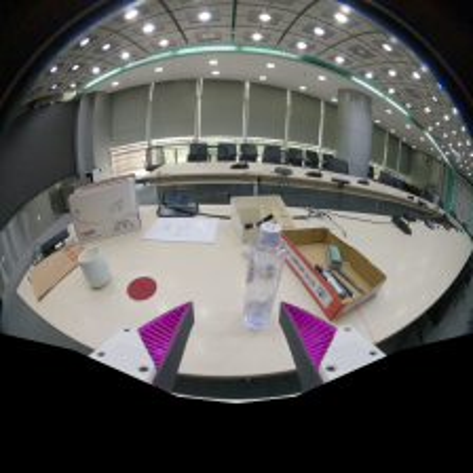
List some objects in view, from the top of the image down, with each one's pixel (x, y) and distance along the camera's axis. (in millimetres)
- black office chair: [224, 150], 4572 mm
- black office chair: [248, 150], 4807 mm
- black office chair: [271, 153], 4901 mm
- black office chair: [197, 153], 4352 mm
- black office chair: [294, 157], 5058 mm
- black office chair: [311, 157], 5311 mm
- black office chair: [330, 163], 3261 mm
- black office chair: [383, 178], 2959 mm
- open cardboard box: [243, 210], 743 mm
- white box: [104, 210], 591 mm
- white paper sheet: [165, 229], 734 mm
- open cardboard box: [305, 248], 659 mm
- clear plastic bottle: [267, 252], 263 mm
- white ceramic cup: [91, 260], 368 mm
- red coaster: [142, 288], 441 mm

